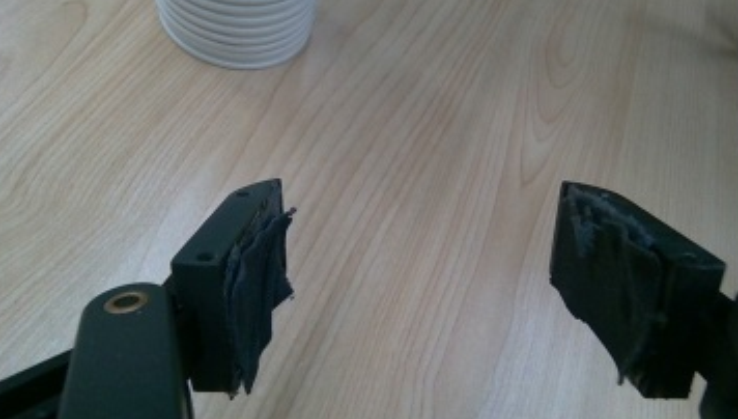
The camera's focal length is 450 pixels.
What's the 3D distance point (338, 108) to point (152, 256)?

10.3 cm

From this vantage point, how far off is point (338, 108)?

21.3 cm

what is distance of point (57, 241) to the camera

15.9 cm

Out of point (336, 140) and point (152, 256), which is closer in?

point (152, 256)

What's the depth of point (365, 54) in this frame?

23.2 cm

